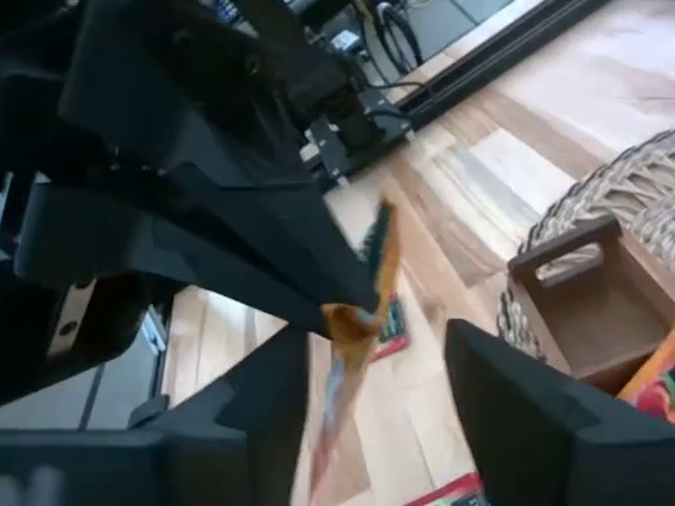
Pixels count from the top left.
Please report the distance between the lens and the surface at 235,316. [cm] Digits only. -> 55.5
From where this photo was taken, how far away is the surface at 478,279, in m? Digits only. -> 0.389
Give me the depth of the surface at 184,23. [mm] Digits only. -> 93
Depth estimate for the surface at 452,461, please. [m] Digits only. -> 0.300
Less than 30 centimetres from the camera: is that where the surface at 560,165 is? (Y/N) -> N.
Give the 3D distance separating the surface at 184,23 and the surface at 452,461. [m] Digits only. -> 0.298
